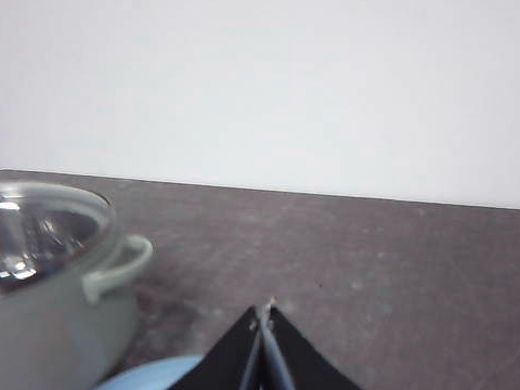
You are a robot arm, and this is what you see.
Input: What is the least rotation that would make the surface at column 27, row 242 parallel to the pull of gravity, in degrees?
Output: 22
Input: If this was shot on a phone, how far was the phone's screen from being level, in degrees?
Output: 69
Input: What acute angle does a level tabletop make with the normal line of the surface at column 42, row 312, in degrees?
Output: 4
